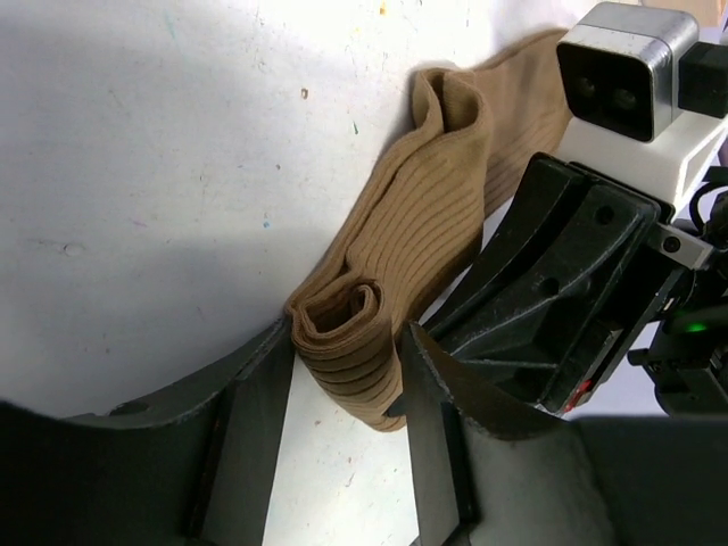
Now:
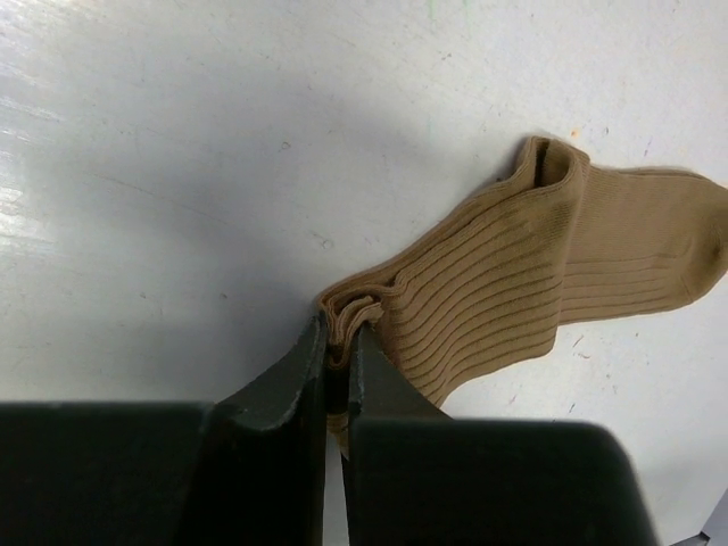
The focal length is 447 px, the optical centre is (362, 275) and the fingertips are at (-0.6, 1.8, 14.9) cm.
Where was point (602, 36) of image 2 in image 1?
out of view
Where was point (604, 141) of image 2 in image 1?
[421, 15]
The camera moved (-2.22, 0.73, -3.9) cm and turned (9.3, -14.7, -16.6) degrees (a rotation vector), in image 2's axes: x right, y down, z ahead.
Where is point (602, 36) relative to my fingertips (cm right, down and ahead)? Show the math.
In image 1: out of view, so can't triangulate
Estimated depth: about 17.4 cm
Right of the camera: about 9.5 cm
Down from the camera: about -9.5 cm
Offset = (right, down, depth) - fingertips = (9.5, -9.5, 17.4) - (-0.6, 1.8, 14.9) = (10.1, -11.3, 2.5) cm
Between the fingers? no
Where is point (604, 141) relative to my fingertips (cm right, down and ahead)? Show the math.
In image 1: (421, 15)
Lens distortion: small, but the point shifts too little to triangulate reliably
Estimated depth: about 19.7 cm
Right of the camera: about 10.8 cm
Down from the camera: about -6.0 cm
Offset = (right, down, depth) - fingertips = (10.8, -6.0, 19.7) - (-0.6, 1.8, 14.9) = (11.4, -7.8, 4.8) cm
Between the fingers? no
